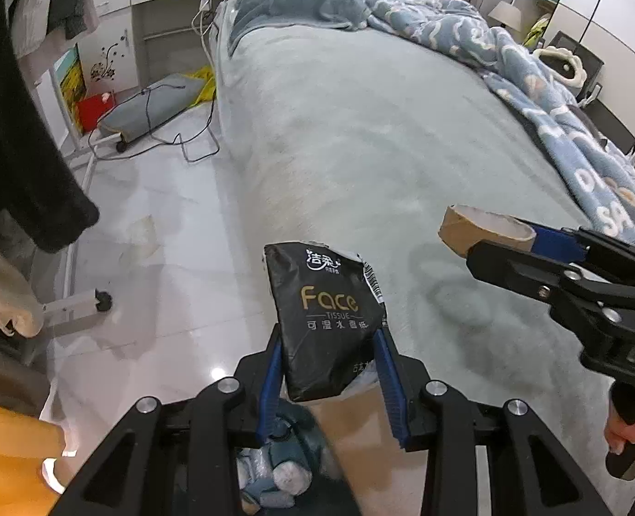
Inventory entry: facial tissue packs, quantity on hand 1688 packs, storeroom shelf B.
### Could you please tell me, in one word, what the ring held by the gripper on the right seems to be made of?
Cardboard

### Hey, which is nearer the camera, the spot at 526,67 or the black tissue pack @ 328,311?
The black tissue pack @ 328,311

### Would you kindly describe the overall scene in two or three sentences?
This is a bedroom with a bed covered in a pale grey-green sheet and a blue patterned blanket, beside a shiny light-coloured floor with a cable and other items on it. In the foreground, a black gripper with blue pads holds a black packet of Face tissues. A second gripper on the right, with a hand partly visible near it, holds a brown ring.

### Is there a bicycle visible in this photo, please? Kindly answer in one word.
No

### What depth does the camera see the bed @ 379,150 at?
259 millimetres

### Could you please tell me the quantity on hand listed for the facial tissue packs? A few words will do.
1688 packs

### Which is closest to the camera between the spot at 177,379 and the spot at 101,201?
The spot at 177,379

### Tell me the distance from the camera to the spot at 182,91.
947 millimetres

